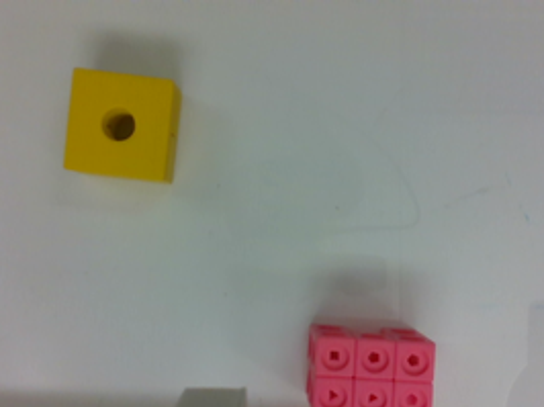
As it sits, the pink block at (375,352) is 3.9 cm tall.
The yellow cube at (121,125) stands 2.9 cm high.
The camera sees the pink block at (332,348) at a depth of 30.9 cm.
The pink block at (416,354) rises 3.9 cm from the table.
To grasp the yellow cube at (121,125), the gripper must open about 5.3 cm.
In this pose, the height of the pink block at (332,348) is 3.9 cm.
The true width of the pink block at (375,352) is 1.8 cm.
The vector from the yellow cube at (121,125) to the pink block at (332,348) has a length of 15.9 cm.
